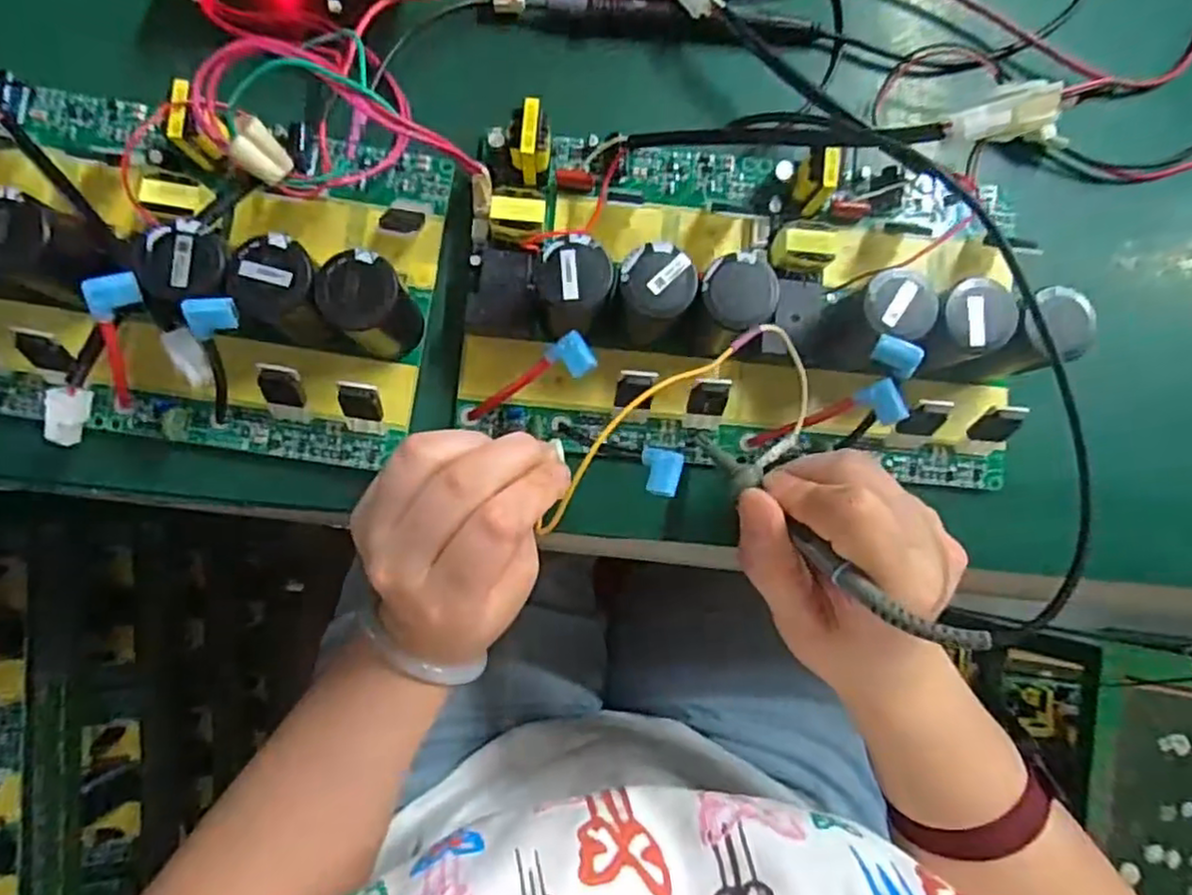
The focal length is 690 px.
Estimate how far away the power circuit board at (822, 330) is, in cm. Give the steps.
Edges: (474, 326), (1054, 102)
True span ≈ 25.2 cm
Span in pixels = √((1054 − 474)² + (326 − 102)²) = 622 px
Distance = focal length × true span / span in pixels = 690 × 25.2 / 622 = 28.0 cm
